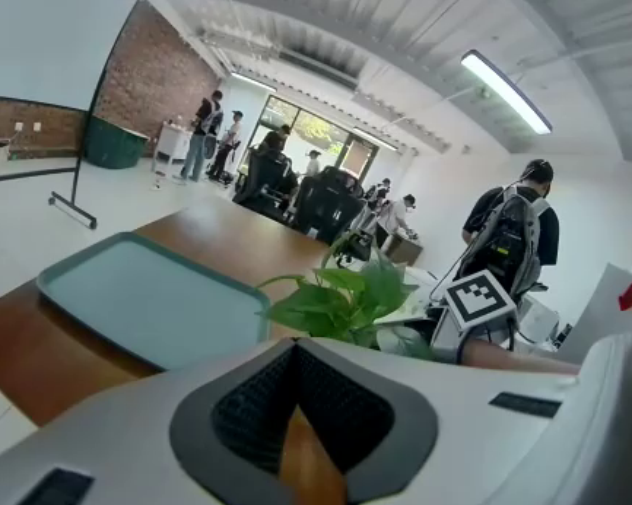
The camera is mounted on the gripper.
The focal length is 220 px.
If I'm looking through this camera, how far away is pixel x=146, y=54? Answer in cm.
roughly 197cm
Find the tray and give the pixel.
x=140, y=295
What's the camera depth reading for pixel x=355, y=102? Answer in cm.
roughly 372cm
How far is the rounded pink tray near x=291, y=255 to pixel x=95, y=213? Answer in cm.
This image doesn't seem to have a rounded pink tray in it.
